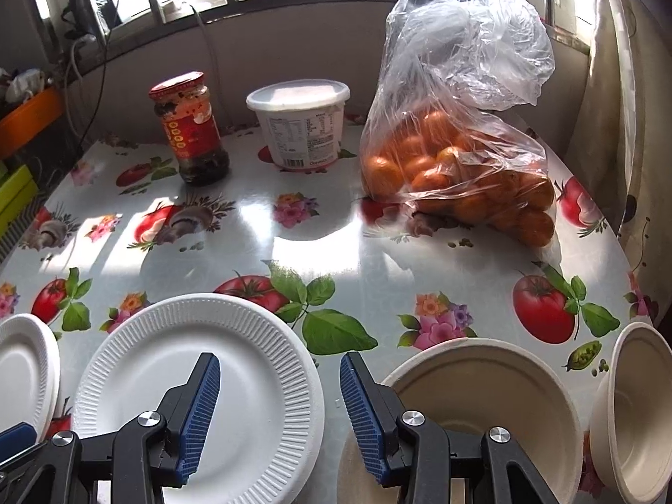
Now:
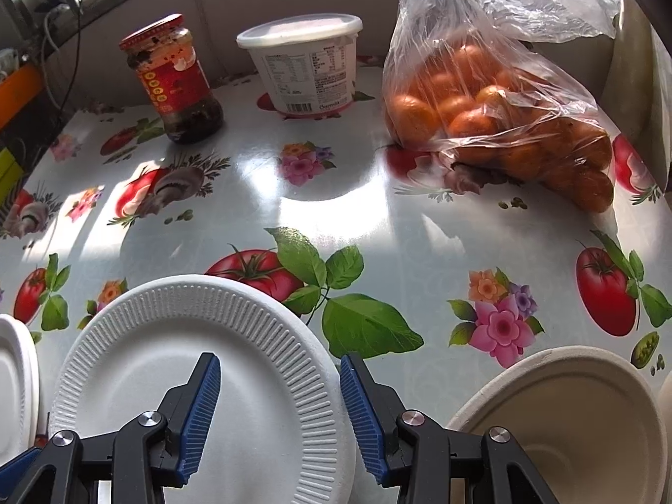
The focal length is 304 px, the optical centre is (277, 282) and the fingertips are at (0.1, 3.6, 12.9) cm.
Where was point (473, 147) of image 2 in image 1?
[428, 199]
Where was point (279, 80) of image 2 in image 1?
[278, 139]
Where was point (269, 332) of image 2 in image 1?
[265, 335]
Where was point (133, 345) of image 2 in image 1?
[155, 345]
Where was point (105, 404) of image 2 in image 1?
[125, 394]
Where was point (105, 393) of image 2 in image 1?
[127, 383]
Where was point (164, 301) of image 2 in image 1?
[183, 309]
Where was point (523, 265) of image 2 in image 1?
[463, 290]
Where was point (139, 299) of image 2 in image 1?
[161, 310]
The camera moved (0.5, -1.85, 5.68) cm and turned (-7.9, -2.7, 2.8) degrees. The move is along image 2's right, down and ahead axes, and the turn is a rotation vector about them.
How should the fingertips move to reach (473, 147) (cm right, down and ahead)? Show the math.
Match in image 1: (428, 199)
Lens distortion: too large to triangulate
Estimated depth ≈ 16.6 cm
Right of the camera ≈ 13.8 cm
Down from the camera ≈ -9.5 cm
From the fingertips = (right, down, depth) − fingertips = (13.8, -9.5, 16.6) − (0.1, 3.6, 12.9) = (13.7, -13.1, 3.7) cm
Would closing now pinch that exact spot? no
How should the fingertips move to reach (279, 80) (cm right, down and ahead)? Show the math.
Match in image 1: (278, 139)
Lens distortion: too large to triangulate
Estimated depth ≈ 23.1 cm
Right of the camera ≈ 0.1 cm
Down from the camera ≈ -18.2 cm
From the fingertips = (right, down, depth) − fingertips = (0.1, -18.2, 23.1) − (0.1, 3.6, 12.9) = (0.0, -21.8, 10.2) cm
Would closing now pinch that exact spot? no
